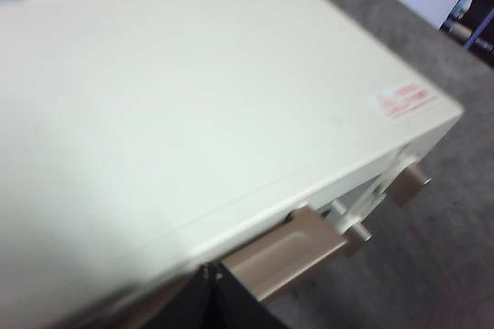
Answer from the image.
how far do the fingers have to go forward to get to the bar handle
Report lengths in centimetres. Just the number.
6.1

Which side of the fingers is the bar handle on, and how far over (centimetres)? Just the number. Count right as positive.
+3.5

